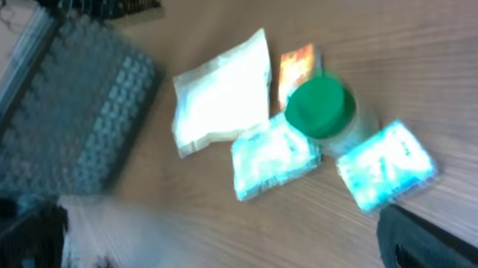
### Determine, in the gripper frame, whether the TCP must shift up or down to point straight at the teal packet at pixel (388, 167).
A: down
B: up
A

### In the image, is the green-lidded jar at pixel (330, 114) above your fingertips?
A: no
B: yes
B

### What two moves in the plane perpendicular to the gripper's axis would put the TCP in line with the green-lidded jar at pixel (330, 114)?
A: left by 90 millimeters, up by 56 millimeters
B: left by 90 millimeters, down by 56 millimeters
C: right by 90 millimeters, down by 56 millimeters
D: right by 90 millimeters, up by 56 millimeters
C

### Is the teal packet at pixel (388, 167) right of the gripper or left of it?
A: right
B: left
A

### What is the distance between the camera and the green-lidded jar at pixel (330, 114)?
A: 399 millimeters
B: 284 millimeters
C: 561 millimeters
B

